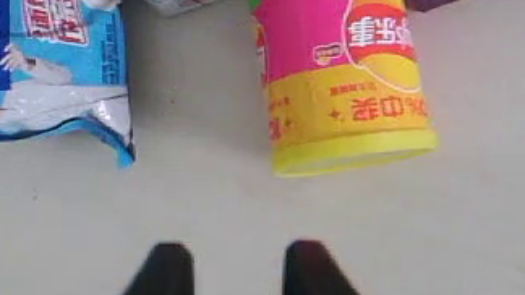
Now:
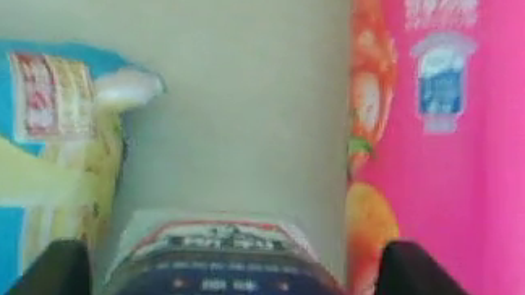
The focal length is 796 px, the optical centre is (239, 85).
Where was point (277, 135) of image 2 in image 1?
out of view
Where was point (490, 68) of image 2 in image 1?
out of view
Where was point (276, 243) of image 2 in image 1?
moved
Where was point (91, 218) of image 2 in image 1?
out of view
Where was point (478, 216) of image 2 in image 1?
out of view
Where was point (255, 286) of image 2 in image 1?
on the gripper
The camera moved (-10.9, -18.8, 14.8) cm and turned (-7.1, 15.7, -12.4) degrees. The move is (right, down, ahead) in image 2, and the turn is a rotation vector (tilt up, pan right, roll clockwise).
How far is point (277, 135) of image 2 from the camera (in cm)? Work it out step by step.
In image 1: out of view, so can't triangulate
Estimated depth ≈ 24.8 cm
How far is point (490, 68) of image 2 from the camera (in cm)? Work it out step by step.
In image 1: out of view, so can't triangulate
Estimated depth ≈ 18.2 cm
